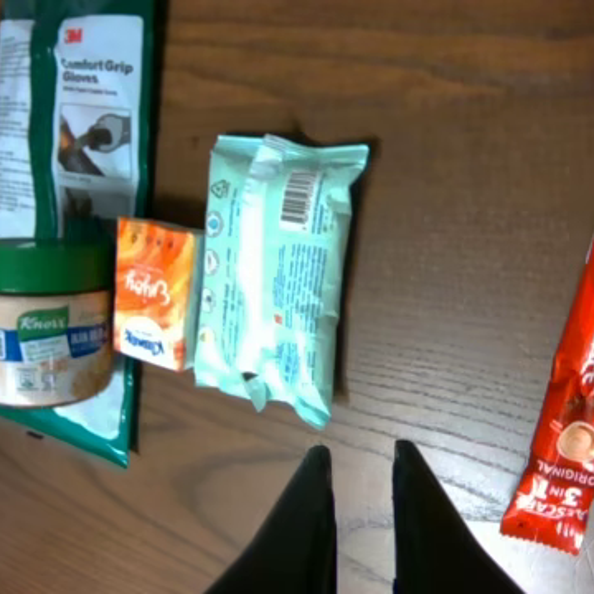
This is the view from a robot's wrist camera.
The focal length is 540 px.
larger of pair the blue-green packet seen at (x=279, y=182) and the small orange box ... the blue-green packet
